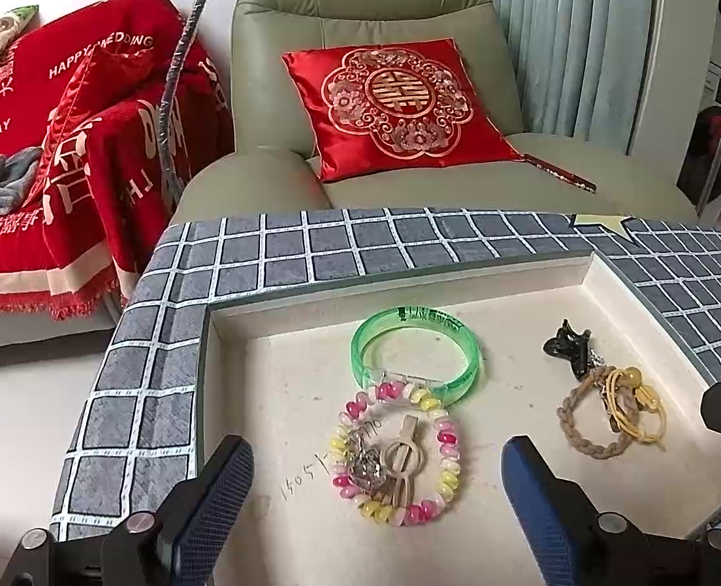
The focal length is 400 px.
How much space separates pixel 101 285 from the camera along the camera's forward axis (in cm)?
69.0

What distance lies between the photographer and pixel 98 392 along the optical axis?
215mm

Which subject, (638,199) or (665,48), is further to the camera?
(665,48)

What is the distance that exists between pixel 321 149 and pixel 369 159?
110 millimetres

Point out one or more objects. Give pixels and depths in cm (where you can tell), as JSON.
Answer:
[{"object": "pink-yellow beaded ring", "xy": [397, 455]}, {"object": "shallow rectangular cream tray", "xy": [588, 280], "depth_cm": 29.1}]

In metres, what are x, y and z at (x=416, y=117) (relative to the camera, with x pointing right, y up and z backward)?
(0.108, 0.351, -0.742)

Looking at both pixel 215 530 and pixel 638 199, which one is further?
pixel 638 199

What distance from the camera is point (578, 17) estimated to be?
0.77 metres

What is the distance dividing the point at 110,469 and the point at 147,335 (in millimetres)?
105

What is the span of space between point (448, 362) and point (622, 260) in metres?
0.24

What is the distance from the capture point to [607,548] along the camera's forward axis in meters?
0.06

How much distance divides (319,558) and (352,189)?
616mm

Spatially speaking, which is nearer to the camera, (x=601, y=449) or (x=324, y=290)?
(x=601, y=449)

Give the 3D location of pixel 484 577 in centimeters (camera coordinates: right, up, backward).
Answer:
(5.3, -12.2, -13.7)

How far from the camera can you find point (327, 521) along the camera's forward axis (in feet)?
0.53

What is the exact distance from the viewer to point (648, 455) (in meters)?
0.18

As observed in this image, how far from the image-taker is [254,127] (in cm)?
89.3

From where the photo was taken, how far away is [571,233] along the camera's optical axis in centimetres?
37.3
